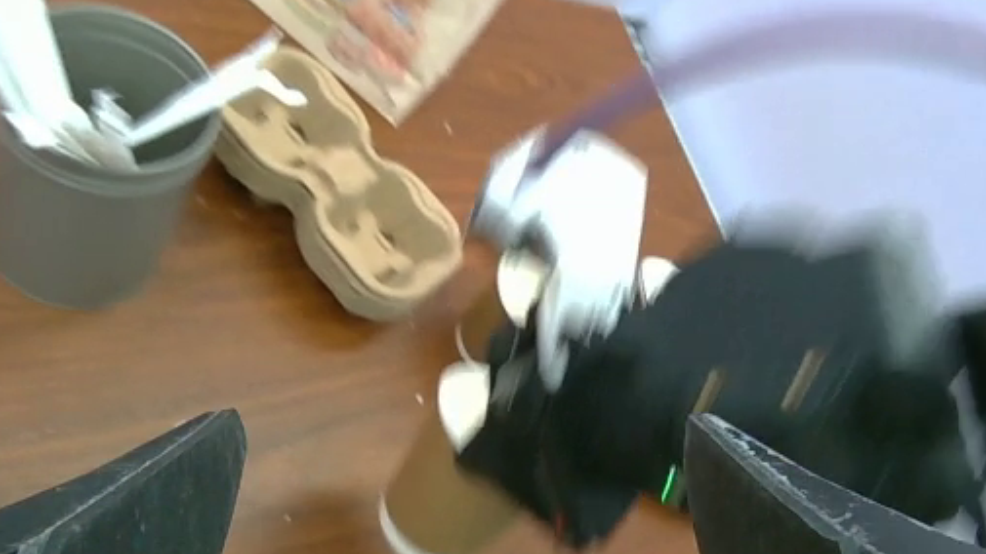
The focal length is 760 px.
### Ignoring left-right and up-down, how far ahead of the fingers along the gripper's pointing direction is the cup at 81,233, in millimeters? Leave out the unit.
219

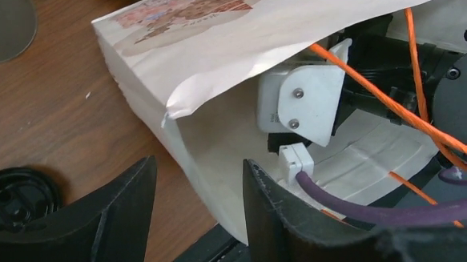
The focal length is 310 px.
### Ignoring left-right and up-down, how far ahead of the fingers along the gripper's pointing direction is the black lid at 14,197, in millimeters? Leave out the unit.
76

